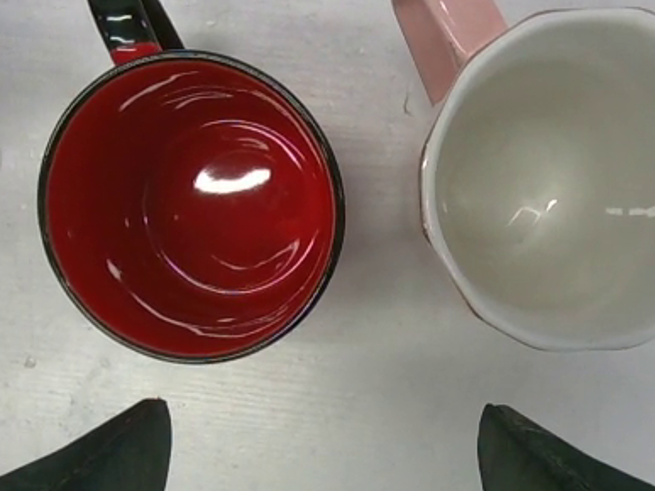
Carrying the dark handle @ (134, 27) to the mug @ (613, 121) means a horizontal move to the right in the frame.
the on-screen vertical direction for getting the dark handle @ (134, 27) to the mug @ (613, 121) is down
